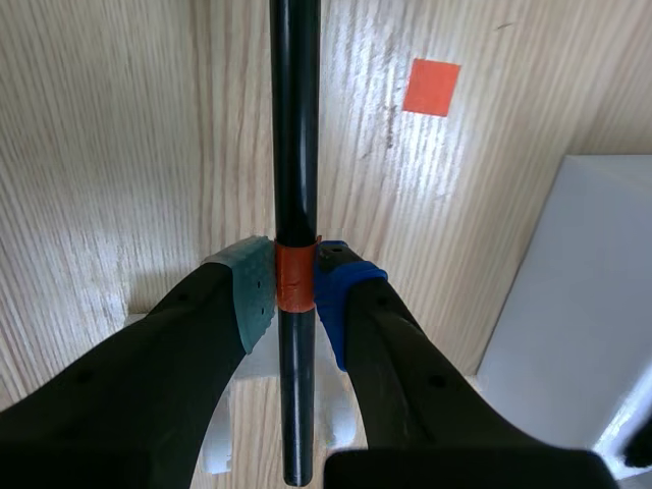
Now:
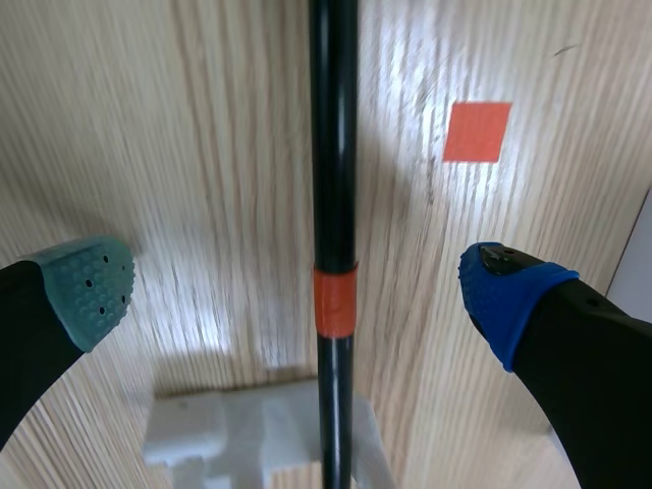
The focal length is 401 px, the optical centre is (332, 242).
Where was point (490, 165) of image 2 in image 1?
[440, 119]
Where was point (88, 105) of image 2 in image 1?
[99, 17]
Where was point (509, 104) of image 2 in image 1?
[459, 67]
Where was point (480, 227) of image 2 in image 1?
[429, 174]
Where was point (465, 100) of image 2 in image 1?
[423, 58]
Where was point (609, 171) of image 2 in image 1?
[534, 136]
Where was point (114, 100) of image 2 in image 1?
[124, 16]
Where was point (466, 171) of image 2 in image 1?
[420, 122]
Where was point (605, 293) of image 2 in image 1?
[527, 246]
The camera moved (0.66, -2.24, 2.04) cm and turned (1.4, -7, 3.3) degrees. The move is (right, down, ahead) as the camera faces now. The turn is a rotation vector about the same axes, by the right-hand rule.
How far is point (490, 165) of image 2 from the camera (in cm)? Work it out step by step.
Match in image 1: (440, 119)
Lens distortion: small
With the camera's turn undone = (440, 119) rotated by (-1.4, 7, -3.3) degrees = (486, 117)
Parallax in y = 117 - 165 = -48 px
Pixels from centre = 117 - 242 = -125 px
Depth = (focal length · move down - pixels from centre · move ahead) / parallax = (401 · (-2.24) - (-125) · 2.04) / (-48) = (-898.24 - (-255)) / (-48) = -643.24 / (-48) = 13.4 cm
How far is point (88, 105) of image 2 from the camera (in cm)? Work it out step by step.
Match in image 1: (99, 17)
Lens distortion: small
With the camera's turn undone = (99, 17) rotated by (-1.4, 7, -3.3) degrees = (152, 54)
Parallax in x = 152 - 88 = 64 px
Pixels from centre = 152 - 332 = -180 px
Depth = (focal length · move right - pixels from centre · move ahead) / parallax = (401 · 0.66 - (-180) · 2.04) / 64 = (264.66 - (-367.2)) / 64 = 631.86 / 64 = 9.9 cm
